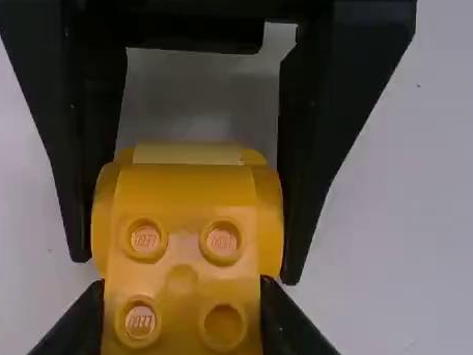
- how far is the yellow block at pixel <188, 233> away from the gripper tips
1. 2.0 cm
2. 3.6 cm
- 1.
